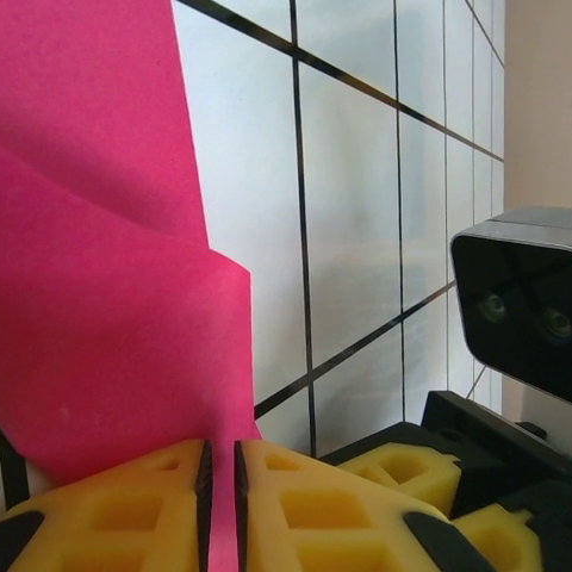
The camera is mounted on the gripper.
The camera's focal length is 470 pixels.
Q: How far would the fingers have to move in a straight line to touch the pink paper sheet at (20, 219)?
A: about 5.9 cm
